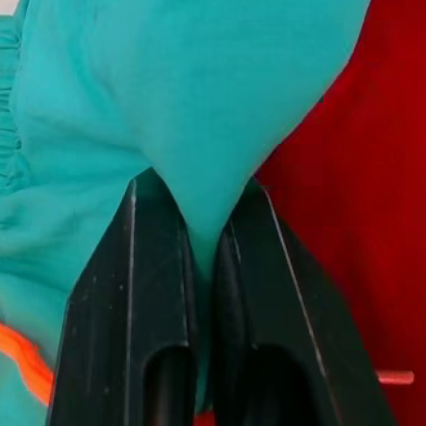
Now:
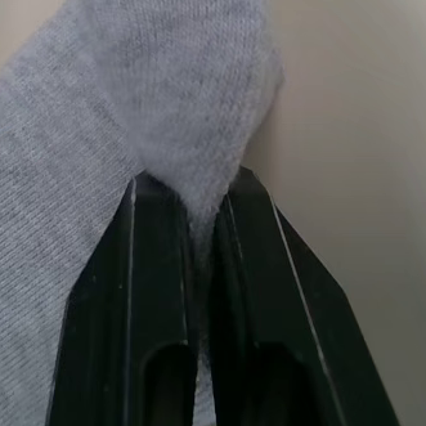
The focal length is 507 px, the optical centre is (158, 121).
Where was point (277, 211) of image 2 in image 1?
on the gripper
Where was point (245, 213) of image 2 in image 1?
on the gripper
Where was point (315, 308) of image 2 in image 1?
on the gripper
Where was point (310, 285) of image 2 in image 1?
on the gripper
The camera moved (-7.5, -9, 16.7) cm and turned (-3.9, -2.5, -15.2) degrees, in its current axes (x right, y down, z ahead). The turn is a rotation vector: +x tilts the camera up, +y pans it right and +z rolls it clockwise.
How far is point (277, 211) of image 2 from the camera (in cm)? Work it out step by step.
Match in image 1: it moves with the camera, so can't triangulate
Estimated depth ≈ 7.2 cm
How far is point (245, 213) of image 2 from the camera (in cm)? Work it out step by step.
Match in image 1: it moves with the camera, so can't triangulate
Estimated depth ≈ 7.0 cm
